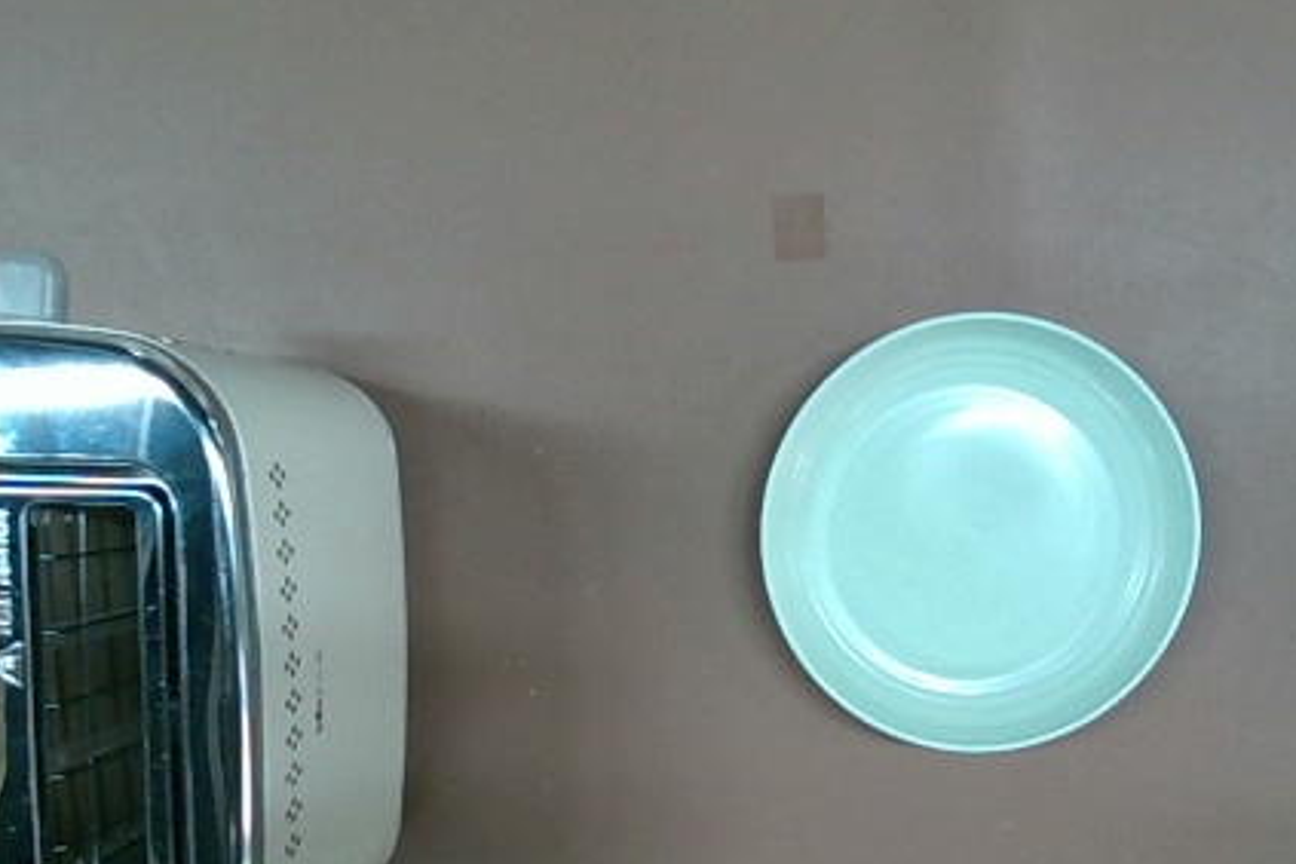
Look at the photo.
Tell me: is the toaster at 179,513 closer to or farther from the camera than the plate at 981,528?
(A) farther (B) closer
(B) closer

Versus the toaster at 179,513, is the plate at 981,528 further right or further left in the image?
(A) right (B) left
(A) right

Does the plate at 981,528 have a width below 42 centimetres?
(A) Yes (B) No
(A) Yes

